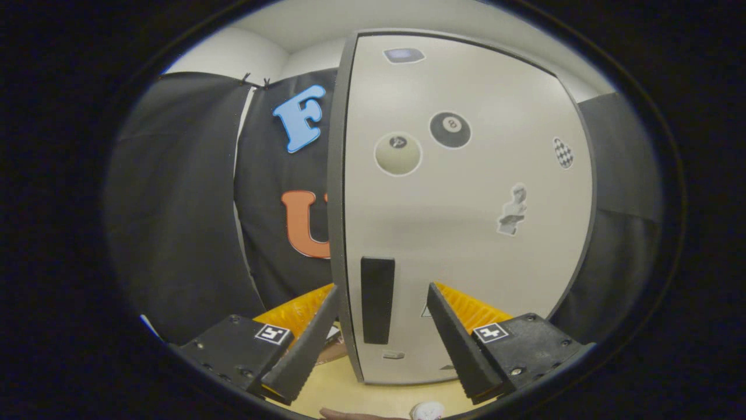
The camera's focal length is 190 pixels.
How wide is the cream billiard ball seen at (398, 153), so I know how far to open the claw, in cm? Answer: The width across the cream billiard ball seen at (398, 153) works out to 5.0 cm.
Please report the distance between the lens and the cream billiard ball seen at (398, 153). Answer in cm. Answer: From where the picture was taken, the cream billiard ball seen at (398, 153) is about 18.7 cm away.
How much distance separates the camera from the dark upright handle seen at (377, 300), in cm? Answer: The dark upright handle seen at (377, 300) has a depth from the camera of 22.1 cm.
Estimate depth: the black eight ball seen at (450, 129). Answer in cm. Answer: The distance between the lens and the black eight ball seen at (450, 129) is 17.5 cm.
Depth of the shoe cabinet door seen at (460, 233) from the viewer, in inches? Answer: Measured from the camera, the shoe cabinet door seen at (460, 233) is 7.7 in away.
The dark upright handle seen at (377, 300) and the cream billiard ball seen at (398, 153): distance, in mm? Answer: The distance separating the dark upright handle seen at (377, 300) and the cream billiard ball seen at (398, 153) is roughly 206 mm.
